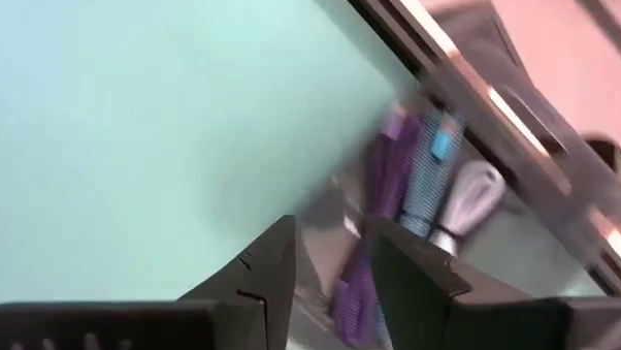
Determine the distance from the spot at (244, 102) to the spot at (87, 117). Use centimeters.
Estimated: 10.2 cm.

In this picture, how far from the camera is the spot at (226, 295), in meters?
It's roughly 0.059 m from the lens.

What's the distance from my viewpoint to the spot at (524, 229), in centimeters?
It's 26.0 cm away.

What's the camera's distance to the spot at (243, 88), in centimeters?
Roughly 23.1 cm.

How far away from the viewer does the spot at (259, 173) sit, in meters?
Estimated at 0.232 m.

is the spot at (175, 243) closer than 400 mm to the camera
yes

